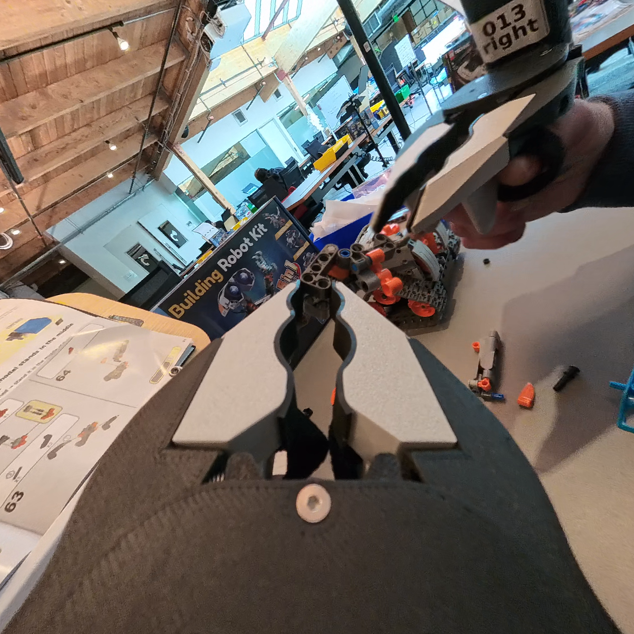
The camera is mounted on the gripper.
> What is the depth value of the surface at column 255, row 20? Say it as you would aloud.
Four thousand seven hundred thirty-seven millimetres
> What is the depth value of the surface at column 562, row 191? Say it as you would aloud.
Two hundred eight millimetres
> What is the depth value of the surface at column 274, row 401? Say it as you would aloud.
Seventy-three millimetres
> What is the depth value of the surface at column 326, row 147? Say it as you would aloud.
Three thousand five hundred twenty-seven millimetres
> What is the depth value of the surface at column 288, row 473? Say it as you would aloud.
Three hundred eleven millimetres
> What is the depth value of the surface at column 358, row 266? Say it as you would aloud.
One hundred thirty-nine millimetres
